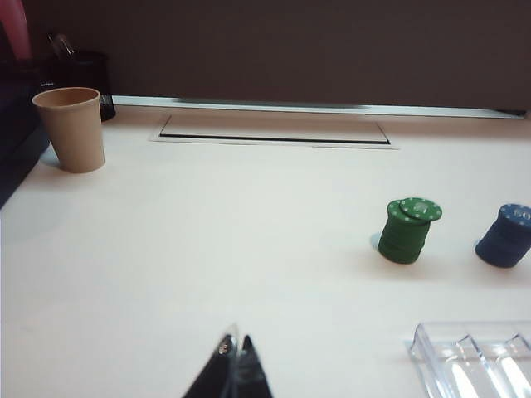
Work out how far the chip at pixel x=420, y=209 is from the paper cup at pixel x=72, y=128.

403mm

